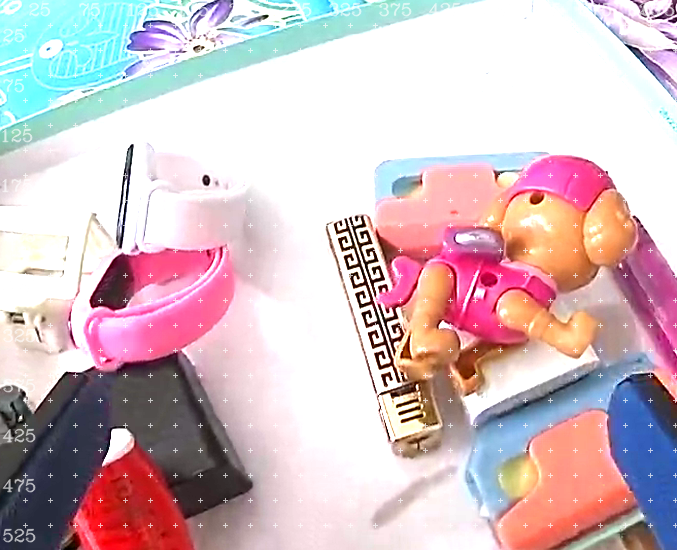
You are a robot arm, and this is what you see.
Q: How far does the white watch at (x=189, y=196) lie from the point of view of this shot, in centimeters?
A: From the look of it, the white watch at (x=189, y=196) is 19.8 centimeters from the camera.
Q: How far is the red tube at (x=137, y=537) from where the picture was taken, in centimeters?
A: Relative to the camera, the red tube at (x=137, y=537) sits at a depth of 14.5 centimeters.
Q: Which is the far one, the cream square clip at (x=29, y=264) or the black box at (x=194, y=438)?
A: From the camera's viewpoint, the farther of the cream square clip at (x=29, y=264) and the black box at (x=194, y=438) is the cream square clip.
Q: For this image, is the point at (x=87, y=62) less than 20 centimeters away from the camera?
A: No.
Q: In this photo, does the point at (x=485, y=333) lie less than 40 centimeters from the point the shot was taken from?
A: Yes.
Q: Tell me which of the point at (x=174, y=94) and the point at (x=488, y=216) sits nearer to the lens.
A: Between the point at (x=174, y=94) and the point at (x=488, y=216), the one closer to the camera is the point at (x=488, y=216).
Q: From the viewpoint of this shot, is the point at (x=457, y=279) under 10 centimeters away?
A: No.
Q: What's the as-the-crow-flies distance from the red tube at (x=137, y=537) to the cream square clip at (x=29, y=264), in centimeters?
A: The cream square clip at (x=29, y=264) lies at a distance from the red tube at (x=137, y=537) of about 12.2 centimeters.
